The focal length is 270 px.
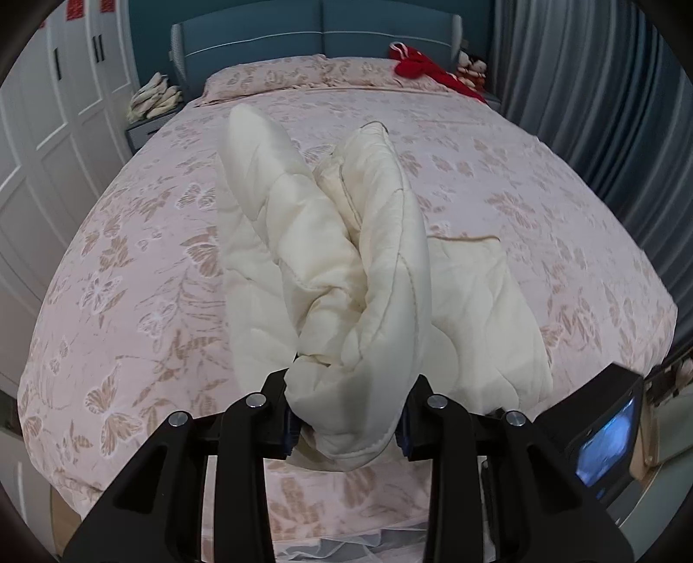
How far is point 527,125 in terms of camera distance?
129.8cm

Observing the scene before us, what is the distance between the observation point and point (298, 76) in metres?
1.068

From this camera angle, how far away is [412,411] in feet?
0.241

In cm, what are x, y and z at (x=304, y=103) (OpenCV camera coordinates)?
(-17.3, -73.5, 91.7)

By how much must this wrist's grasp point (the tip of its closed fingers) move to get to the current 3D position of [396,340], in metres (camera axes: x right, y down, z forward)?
(0.015, -0.018, -0.056)

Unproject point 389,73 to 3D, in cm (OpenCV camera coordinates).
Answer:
(23.7, -114.2, 113.0)

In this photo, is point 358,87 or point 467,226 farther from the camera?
point 358,87

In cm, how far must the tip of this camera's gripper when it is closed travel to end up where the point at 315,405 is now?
6.0

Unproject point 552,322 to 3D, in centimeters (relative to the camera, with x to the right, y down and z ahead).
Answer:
(32.5, 6.5, 32.6)

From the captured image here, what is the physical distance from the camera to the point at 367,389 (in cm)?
6.9

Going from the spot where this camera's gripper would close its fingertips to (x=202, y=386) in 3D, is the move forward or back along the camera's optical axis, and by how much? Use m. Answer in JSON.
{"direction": "forward", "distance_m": 0.140}

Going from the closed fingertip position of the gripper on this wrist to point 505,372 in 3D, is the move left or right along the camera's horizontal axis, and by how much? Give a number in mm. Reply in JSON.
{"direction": "right", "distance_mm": 166}

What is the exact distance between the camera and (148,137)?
1234 mm

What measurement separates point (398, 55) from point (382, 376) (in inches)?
72.97

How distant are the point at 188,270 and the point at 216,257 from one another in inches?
2.07

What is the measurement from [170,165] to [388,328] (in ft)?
2.774

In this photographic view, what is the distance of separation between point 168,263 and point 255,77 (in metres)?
1.214

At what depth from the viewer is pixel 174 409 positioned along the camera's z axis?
0.247 metres

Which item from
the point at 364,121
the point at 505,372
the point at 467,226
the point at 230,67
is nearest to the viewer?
the point at 505,372

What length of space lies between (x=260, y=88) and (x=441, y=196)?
1178 mm

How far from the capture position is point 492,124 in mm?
921

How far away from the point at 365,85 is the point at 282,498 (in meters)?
1.573

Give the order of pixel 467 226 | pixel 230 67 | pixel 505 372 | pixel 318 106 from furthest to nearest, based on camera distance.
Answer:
1. pixel 230 67
2. pixel 318 106
3. pixel 467 226
4. pixel 505 372

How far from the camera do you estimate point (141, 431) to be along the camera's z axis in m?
0.218

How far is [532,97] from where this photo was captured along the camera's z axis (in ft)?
3.714

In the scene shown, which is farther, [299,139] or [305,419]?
[299,139]

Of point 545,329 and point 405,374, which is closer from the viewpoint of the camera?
point 405,374
